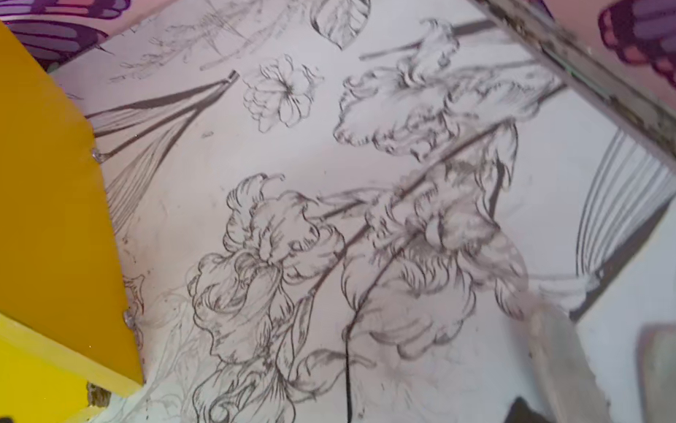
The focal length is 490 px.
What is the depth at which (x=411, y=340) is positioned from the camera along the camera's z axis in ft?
0.81

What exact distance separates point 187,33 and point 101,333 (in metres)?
0.25

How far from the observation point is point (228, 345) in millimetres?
260

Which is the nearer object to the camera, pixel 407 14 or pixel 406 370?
pixel 406 370

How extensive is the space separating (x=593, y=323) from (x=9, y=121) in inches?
11.34

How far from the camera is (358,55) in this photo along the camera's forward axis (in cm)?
33.9

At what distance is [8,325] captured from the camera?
0.17 metres

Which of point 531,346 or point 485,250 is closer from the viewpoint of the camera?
point 531,346

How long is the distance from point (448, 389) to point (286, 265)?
0.320ft

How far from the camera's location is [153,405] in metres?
0.25

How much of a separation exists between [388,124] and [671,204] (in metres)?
0.14

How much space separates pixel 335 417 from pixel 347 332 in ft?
0.12

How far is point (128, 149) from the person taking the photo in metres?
0.34

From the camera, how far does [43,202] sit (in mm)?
229

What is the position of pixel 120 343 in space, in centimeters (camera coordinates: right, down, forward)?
(-11.5, 6.4, 25.0)

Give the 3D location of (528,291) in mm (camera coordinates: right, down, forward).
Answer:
(85, 33, 249)

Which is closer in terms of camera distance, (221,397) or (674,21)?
(221,397)

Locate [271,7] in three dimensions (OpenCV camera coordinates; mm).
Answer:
(-54, -154, 381)

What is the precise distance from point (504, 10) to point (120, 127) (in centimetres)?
31.0

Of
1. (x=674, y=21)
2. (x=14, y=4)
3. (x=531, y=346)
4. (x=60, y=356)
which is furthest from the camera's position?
(x=14, y=4)

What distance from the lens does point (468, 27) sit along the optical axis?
0.33 metres

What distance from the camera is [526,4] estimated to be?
39.3 cm

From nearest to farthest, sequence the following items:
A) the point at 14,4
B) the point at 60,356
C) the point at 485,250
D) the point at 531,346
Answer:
1. the point at 60,356
2. the point at 531,346
3. the point at 485,250
4. the point at 14,4
